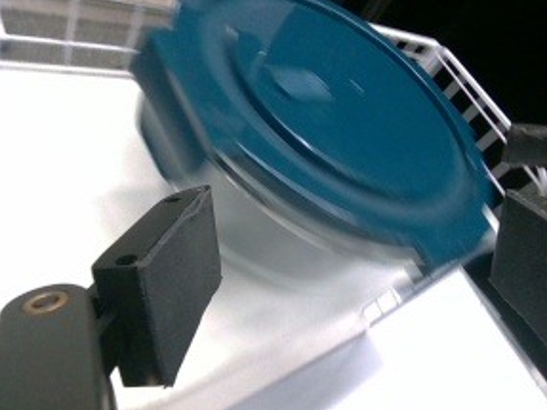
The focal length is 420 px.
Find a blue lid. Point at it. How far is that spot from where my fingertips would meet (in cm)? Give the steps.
Where the fingertips would meet: at (348, 207), depth ≈ 10.8 cm
Blue lid: at (330, 126), depth ≈ 14.4 cm
Ahead = object depth - fingertip depth = 14.4 - 10.8 = 3.6 cm
Right of the fingertips ≈ -0.4 cm
Down from the fingertips ≈ -3.0 cm
Straight-line distance = √(ahead² + right² + down²) = √(3.6² + (-0.4)² + (-3.0)²) = 4.7 cm
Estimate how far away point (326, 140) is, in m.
0.137
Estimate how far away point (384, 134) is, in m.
0.163
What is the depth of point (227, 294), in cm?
16.5
